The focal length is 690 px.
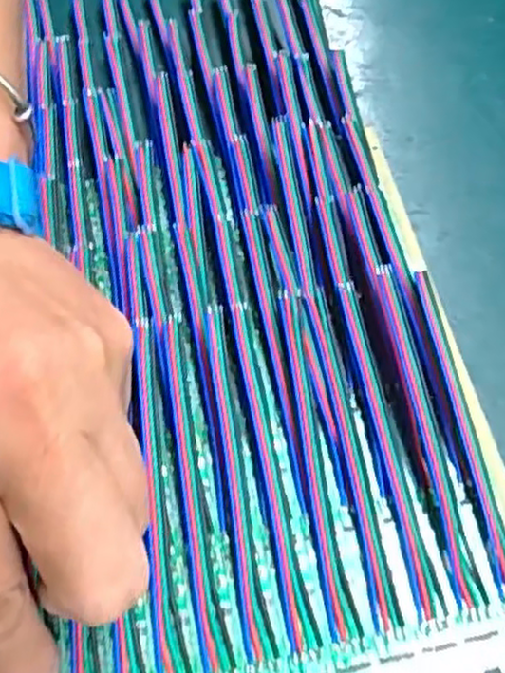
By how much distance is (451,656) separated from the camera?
0.706 feet

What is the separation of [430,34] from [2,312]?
22.5 centimetres

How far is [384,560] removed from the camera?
8.78 inches

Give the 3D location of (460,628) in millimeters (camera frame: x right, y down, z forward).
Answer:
(57, 76, 218)

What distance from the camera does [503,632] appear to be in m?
0.22

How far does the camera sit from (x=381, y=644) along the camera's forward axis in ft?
0.71

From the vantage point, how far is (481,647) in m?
0.22

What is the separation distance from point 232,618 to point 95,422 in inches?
3.15

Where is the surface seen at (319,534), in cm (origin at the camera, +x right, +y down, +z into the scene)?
(1.9, 5.5, 22.4)

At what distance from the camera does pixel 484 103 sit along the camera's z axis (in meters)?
0.28

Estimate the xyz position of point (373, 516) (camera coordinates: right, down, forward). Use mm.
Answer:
(35, 50, 226)

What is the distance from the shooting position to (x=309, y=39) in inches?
10.37

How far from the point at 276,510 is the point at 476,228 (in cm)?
12.5

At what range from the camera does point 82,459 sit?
0.16 metres

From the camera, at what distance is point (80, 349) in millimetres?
169

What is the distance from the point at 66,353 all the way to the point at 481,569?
13.7 cm

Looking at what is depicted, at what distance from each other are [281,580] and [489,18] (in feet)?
0.79

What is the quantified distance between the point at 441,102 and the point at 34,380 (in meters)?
0.21
